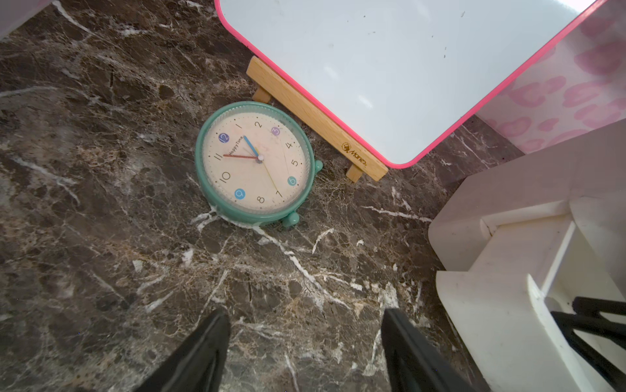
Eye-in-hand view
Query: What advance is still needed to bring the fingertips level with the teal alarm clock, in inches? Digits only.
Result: 6.0
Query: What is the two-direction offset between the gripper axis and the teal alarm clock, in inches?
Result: left by 2.0 / up by 0.3
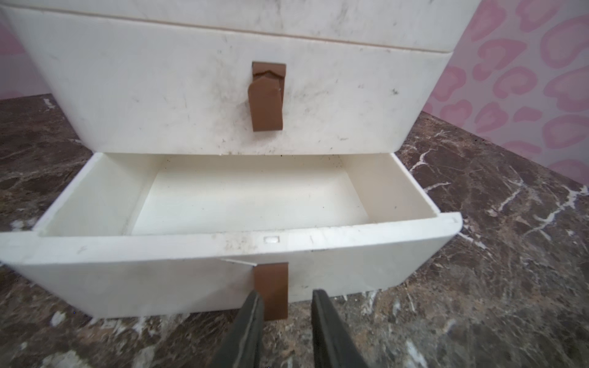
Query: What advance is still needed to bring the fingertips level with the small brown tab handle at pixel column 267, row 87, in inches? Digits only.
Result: 2.8
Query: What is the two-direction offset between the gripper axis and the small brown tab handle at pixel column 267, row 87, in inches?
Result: left by 0.5 / up by 3.2
